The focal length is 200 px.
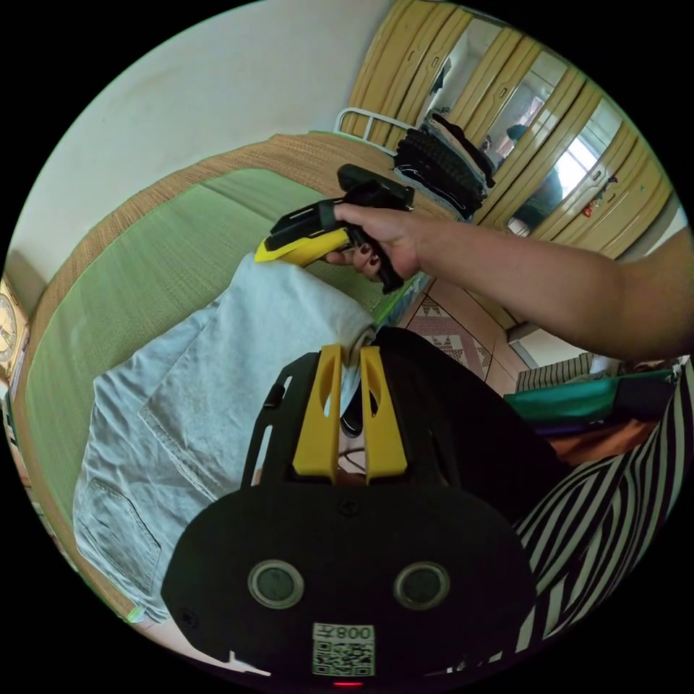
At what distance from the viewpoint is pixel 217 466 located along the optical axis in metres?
0.27

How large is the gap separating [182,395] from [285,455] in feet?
1.17

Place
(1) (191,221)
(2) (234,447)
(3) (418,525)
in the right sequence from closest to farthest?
(3) (418,525) < (2) (234,447) < (1) (191,221)

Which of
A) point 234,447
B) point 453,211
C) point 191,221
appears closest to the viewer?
point 234,447

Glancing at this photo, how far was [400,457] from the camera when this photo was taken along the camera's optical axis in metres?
0.07

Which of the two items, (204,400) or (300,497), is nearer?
(300,497)

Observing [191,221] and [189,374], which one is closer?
[189,374]

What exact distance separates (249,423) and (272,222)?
1.791 feet

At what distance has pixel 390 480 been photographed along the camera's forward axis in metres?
0.06

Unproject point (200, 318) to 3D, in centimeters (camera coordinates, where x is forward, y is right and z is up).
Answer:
(34.4, -31.0, 7.3)

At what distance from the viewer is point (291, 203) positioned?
546mm

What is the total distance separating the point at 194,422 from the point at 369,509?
1.215 feet

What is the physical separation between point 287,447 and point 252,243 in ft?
1.85

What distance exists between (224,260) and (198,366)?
0.29 metres

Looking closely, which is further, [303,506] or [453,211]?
[453,211]

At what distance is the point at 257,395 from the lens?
0.32 metres

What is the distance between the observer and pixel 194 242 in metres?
0.42

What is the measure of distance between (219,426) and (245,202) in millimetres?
668

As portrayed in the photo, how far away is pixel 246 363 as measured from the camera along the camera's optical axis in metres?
0.33

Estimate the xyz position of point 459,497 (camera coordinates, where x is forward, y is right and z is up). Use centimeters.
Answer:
(4.6, 3.2, -4.3)

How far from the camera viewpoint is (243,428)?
0.30 m

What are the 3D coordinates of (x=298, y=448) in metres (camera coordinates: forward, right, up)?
(0.067, -0.019, -0.034)

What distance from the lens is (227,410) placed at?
0.30m
